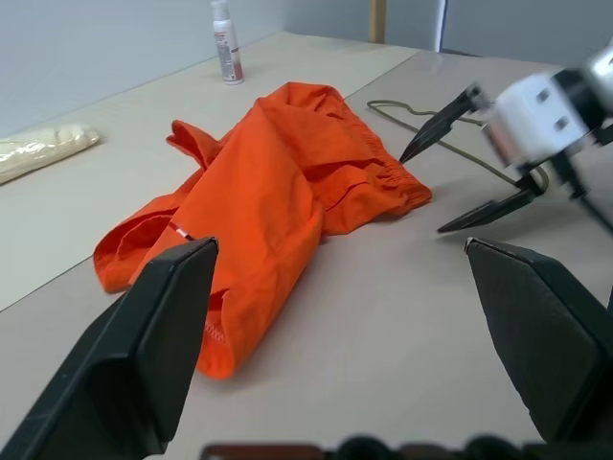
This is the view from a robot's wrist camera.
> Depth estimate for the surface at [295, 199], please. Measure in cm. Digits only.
30.4
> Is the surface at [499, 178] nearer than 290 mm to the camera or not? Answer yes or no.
no
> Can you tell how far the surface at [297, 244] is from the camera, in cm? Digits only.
27.9
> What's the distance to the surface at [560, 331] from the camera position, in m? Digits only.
0.067
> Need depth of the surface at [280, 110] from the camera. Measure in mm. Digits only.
346
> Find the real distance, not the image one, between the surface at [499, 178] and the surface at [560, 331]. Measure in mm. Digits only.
362
